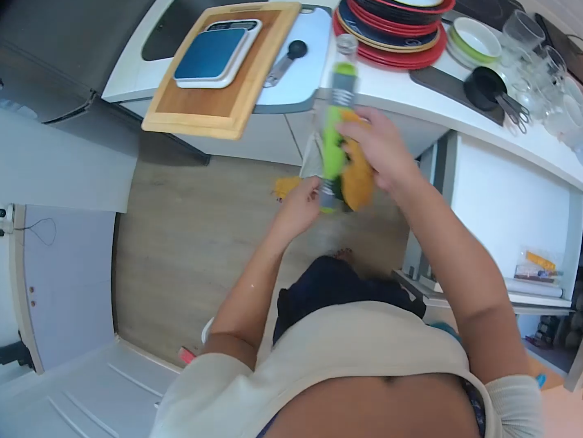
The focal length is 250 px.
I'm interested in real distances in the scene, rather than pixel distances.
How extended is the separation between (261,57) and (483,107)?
46.1 cm

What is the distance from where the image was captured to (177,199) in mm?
1297

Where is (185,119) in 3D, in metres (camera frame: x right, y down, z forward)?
(-0.211, -0.194, 0.433)

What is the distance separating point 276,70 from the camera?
42.5cm

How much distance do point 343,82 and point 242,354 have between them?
0.413 metres

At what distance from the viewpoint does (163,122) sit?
17.44 inches

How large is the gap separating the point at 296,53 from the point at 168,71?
11.91 inches

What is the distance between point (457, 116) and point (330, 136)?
29.2 cm

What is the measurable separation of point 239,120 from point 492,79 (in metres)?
0.511

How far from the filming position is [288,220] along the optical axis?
0.376 m

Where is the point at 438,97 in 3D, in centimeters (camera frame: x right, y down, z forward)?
(27.8, -24.3, 38.9)

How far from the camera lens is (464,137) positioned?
0.448 meters

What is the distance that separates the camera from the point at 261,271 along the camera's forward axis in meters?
0.370

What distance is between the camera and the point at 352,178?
0.322m

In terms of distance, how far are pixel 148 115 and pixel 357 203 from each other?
0.477 meters

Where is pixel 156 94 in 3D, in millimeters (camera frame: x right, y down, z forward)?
(-314, -281, 462)

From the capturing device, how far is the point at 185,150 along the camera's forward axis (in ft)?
4.184

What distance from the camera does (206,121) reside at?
0.426 metres
